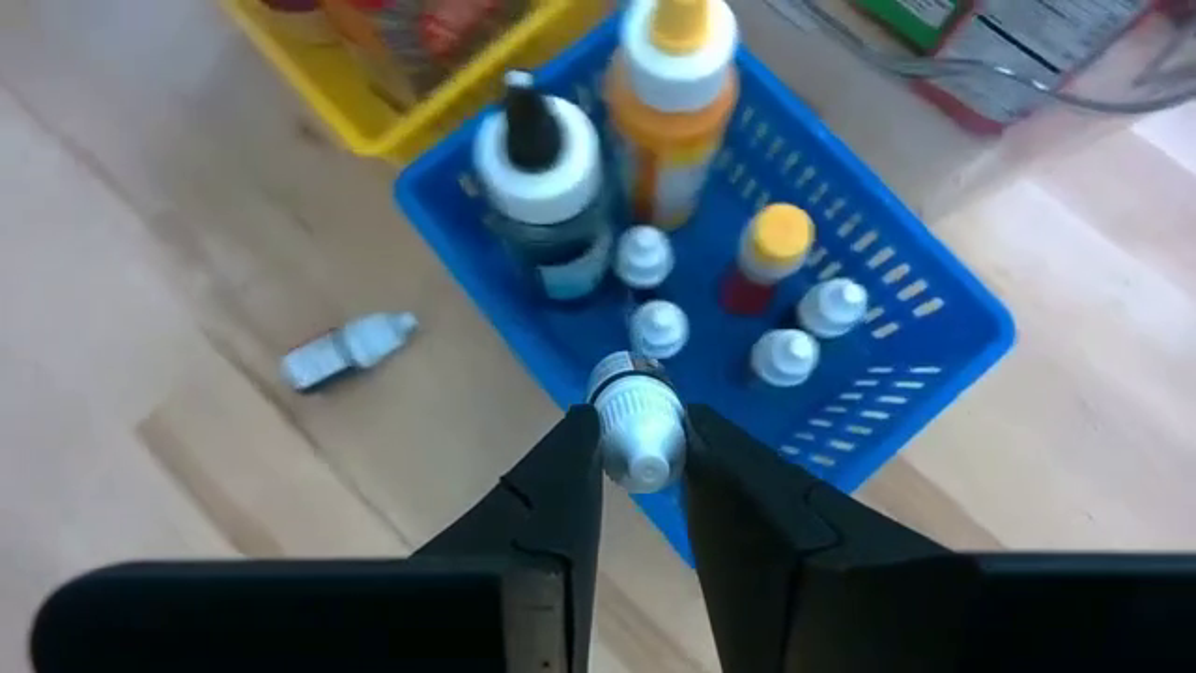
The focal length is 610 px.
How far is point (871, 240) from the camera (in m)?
0.190
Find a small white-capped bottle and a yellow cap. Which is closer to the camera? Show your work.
Small white-capped bottle: at (355, 346), depth ≈ 21.4 cm
Yellow cap: at (675, 40), depth ≈ 13.8 cm
Compare the depths: 13.8 < 21.4
Answer: yellow cap
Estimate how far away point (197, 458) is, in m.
0.225
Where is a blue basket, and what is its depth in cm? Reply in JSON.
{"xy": [899, 367], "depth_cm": 19.8}
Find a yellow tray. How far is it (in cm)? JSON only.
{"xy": [339, 75], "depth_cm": 24.7}
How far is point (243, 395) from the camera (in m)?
0.229
